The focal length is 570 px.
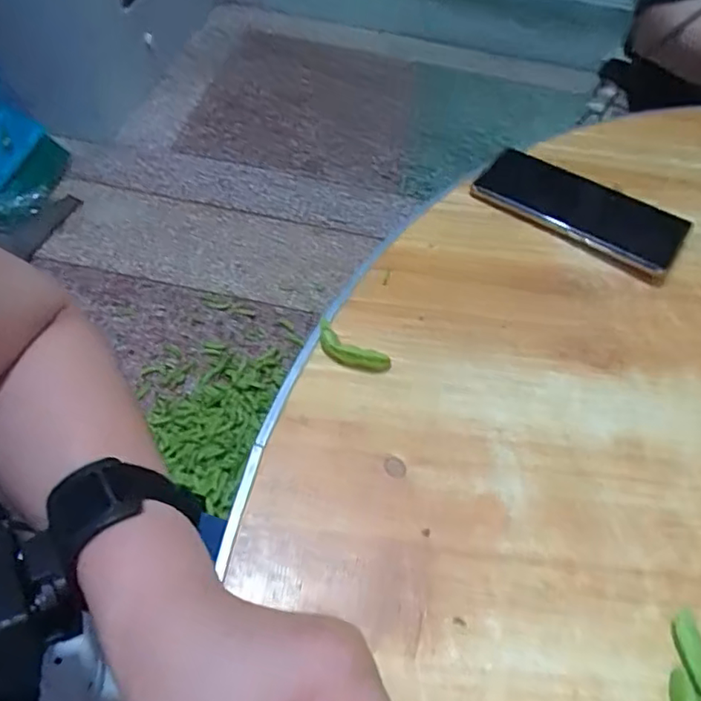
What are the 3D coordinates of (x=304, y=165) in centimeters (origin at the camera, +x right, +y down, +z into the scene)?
(-11.9, -48.2, 149.1)

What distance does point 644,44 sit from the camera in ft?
2.174

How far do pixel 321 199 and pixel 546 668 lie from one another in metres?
1.322

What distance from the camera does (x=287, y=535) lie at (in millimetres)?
298

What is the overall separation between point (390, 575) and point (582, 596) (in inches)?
3.90

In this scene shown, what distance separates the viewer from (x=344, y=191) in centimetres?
146.7

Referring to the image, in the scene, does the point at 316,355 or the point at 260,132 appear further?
the point at 260,132

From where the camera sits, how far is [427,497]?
31.5 cm

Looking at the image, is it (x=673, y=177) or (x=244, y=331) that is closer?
(x=673, y=177)

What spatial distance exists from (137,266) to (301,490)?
3.683ft

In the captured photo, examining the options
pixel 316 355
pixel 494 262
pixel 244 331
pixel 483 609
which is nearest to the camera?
pixel 483 609

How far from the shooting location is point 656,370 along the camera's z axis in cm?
38.6

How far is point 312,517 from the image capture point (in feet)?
1.000

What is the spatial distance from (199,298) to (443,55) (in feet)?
3.089

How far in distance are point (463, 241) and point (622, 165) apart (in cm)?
18.0

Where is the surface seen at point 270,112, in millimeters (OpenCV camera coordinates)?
(-214, -639, 1531)

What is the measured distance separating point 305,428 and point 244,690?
0.562 feet

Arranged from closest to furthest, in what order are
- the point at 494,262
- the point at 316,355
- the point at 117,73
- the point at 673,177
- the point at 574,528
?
the point at 574,528 → the point at 316,355 → the point at 494,262 → the point at 673,177 → the point at 117,73

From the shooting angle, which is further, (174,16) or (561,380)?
(174,16)

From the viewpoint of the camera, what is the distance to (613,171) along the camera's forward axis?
0.496 meters

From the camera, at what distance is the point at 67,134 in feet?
4.814

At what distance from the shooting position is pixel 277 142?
59.71 inches

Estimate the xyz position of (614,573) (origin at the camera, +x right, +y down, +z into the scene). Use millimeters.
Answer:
(139, 118, 301)
